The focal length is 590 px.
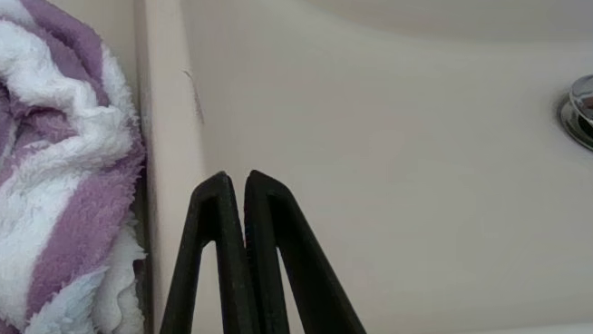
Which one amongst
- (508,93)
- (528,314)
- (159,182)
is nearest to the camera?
(159,182)

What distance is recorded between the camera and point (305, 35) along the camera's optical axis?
16.79 inches

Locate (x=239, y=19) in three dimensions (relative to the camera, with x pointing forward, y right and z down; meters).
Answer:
(0.392, -0.039, -0.095)

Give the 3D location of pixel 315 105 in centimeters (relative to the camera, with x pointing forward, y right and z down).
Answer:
(39.1, 1.0, -3.9)

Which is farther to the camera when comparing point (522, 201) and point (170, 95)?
point (522, 201)

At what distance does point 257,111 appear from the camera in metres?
0.37

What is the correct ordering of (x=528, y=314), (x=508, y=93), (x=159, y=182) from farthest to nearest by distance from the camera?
1. (x=508, y=93)
2. (x=528, y=314)
3. (x=159, y=182)

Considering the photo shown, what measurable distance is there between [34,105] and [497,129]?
0.30 metres

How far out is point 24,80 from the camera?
0.708ft

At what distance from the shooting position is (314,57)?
0.42 metres

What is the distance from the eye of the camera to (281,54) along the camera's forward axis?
40.5cm

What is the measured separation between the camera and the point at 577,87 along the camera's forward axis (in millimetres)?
443

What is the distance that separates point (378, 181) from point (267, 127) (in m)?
0.07

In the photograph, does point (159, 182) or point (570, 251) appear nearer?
point (159, 182)

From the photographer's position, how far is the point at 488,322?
0.30 m

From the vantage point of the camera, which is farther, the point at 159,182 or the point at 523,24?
the point at 523,24

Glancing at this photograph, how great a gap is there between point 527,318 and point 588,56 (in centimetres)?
25.2

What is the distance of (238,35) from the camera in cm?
38.4

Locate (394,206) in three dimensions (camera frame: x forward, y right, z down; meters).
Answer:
(0.348, 0.053, 0.023)

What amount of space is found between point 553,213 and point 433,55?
0.15 m

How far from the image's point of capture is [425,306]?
0.31 metres

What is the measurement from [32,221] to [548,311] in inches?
10.28

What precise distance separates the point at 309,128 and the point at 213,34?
8.2 centimetres
